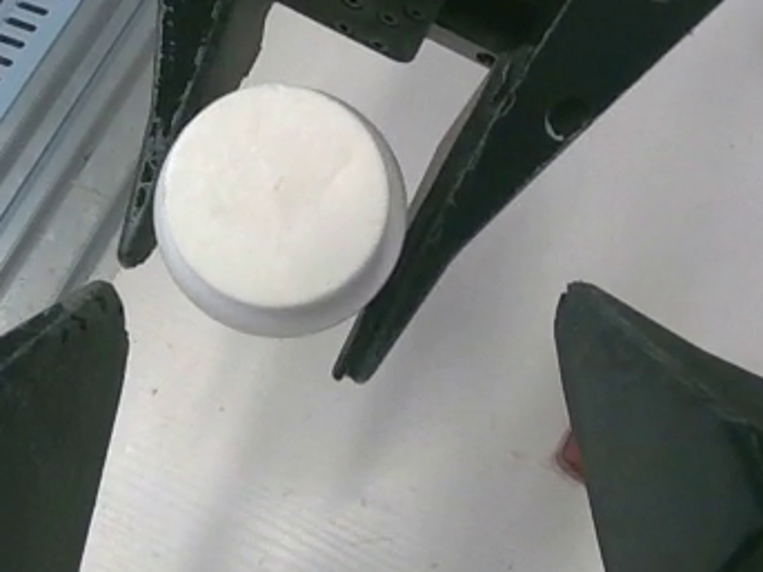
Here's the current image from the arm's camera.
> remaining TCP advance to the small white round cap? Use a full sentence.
The forward distance from the fingertips along the gripper's pointing direction to the small white round cap is 14 mm.
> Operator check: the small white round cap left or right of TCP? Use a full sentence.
Measured against the claw, the small white round cap lies left.
